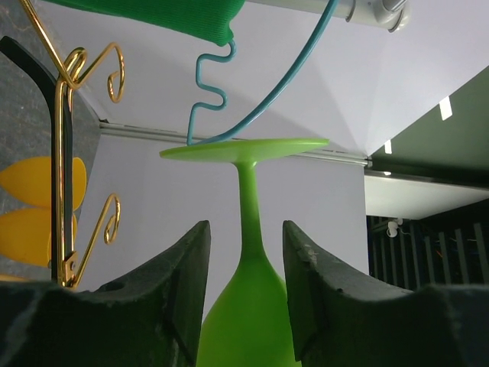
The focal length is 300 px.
How far is the stem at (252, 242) from where the fingertips are? Use centimetres. Leave out the unit.
1.3
